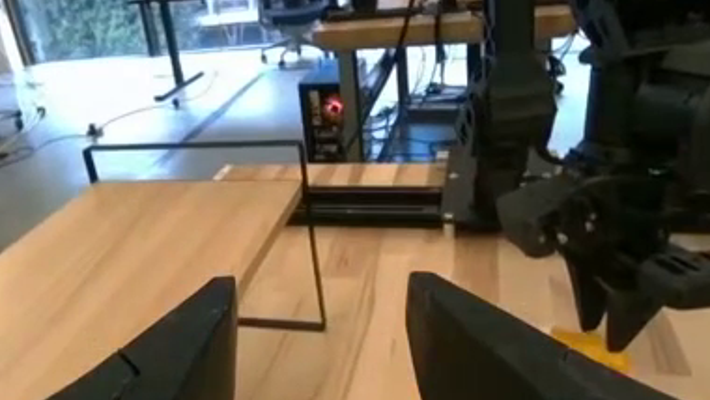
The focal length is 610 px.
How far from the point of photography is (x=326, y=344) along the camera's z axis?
0.532m

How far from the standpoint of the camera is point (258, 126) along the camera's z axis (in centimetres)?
344.1

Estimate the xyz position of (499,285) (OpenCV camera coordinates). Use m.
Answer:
(0.135, 0.081, 0.601)

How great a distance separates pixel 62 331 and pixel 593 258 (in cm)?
35.0

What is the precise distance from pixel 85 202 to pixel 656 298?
1.369 feet

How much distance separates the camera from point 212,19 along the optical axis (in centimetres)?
434.2

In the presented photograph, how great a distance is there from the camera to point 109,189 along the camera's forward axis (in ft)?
1.665

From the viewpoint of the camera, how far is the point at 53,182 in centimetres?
311.6

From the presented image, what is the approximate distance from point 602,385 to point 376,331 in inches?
19.12

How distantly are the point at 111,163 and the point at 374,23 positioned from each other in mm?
1838

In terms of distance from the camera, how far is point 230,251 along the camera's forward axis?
0.394 meters

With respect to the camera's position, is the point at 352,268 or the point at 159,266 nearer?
the point at 159,266

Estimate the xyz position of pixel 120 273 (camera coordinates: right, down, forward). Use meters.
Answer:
(-0.152, 0.048, 0.376)

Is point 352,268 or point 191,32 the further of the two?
point 191,32

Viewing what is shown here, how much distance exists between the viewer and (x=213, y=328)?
8.0cm

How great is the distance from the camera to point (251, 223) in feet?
1.407

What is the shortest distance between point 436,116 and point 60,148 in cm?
228.7

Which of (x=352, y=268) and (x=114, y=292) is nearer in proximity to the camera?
(x=114, y=292)

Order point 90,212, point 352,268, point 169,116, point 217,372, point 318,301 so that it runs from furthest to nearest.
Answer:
point 169,116
point 352,268
point 318,301
point 90,212
point 217,372

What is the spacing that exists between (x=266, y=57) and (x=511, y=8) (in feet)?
13.167

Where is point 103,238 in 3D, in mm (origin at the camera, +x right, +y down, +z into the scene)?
(-183, 28, 421)

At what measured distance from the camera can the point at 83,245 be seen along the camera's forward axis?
0.415 metres

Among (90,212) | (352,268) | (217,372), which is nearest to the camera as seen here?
(217,372)
